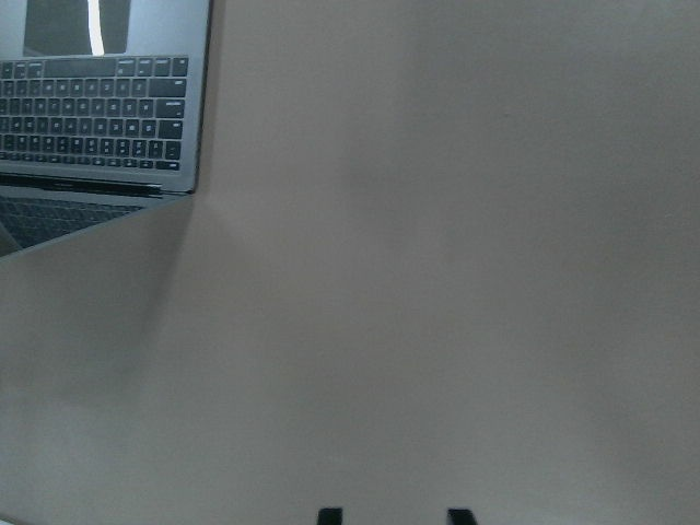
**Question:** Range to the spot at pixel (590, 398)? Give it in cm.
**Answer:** 35.0 centimetres

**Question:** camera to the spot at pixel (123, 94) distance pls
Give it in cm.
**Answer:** 47.4 centimetres

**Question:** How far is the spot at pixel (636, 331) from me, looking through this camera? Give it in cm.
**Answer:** 34.0 centimetres

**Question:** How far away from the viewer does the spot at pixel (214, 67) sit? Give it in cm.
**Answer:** 44.7 centimetres

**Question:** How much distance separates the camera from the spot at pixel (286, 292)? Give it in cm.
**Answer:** 42.9 centimetres

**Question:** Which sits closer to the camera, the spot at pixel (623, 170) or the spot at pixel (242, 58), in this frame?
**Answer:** The spot at pixel (623, 170)

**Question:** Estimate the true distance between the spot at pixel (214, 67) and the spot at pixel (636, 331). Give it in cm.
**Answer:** 39.6 centimetres

